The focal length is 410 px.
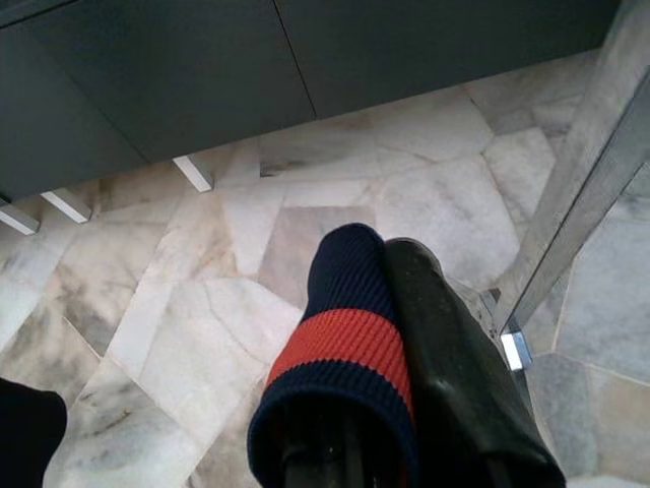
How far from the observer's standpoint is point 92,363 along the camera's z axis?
0.919 m

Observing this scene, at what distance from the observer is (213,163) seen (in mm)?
1143

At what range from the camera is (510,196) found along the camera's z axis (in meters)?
0.834

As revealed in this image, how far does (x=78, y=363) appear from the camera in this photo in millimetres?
930

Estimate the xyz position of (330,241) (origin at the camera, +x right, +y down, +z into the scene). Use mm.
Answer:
(1, 0, 88)

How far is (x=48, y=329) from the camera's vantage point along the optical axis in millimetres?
1009

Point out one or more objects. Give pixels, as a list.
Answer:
- red band (349, 334)

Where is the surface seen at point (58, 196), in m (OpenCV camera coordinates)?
(-0.699, -0.114, 1.082)

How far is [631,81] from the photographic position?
0.098 meters

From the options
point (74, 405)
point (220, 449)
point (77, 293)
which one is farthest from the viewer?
point (77, 293)

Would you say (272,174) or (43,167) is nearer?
(43,167)

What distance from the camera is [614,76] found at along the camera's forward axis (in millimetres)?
104

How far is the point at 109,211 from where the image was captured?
3.841 ft

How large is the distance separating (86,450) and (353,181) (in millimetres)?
785

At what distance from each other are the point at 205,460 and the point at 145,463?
126 millimetres

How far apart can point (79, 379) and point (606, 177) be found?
1.052m

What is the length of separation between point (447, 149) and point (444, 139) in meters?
0.032

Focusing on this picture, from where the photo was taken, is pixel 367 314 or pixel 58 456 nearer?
pixel 367 314
